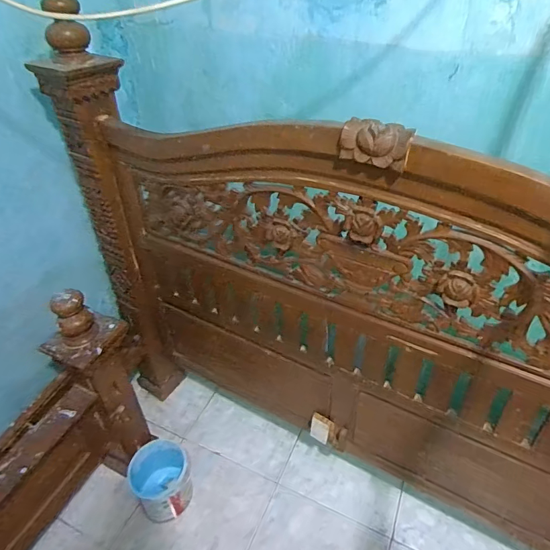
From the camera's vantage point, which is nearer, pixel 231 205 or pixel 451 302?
pixel 451 302

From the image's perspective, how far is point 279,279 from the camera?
3.606ft

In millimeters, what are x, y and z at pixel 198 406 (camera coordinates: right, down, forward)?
(-308, 518, 1760)

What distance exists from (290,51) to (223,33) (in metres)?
0.231

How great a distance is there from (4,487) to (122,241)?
69.9 centimetres

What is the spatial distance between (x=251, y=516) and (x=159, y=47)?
5.162 feet

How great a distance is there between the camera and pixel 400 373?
1.065 m

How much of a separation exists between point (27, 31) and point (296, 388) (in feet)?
4.854

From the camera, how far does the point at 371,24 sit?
1.006 m

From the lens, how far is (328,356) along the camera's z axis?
114.5cm

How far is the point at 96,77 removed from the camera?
982mm

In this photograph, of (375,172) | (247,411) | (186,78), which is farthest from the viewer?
(247,411)

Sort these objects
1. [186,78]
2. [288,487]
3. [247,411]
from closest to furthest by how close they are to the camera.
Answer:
[186,78] < [288,487] < [247,411]

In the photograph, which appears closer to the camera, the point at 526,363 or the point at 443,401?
the point at 526,363

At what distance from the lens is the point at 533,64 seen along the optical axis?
91.4cm

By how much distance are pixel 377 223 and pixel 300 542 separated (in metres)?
1.085

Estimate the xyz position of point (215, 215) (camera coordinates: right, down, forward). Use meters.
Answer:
(-0.152, -0.155, 1.066)

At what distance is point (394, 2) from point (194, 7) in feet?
1.984

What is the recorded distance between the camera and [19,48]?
3.485ft

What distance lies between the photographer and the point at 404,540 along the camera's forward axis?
1400 mm

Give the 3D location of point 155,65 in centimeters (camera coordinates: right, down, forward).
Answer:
(-40.0, -70.5, 134.7)

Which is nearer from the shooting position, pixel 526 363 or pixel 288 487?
pixel 526 363

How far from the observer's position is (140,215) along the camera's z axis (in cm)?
126.8
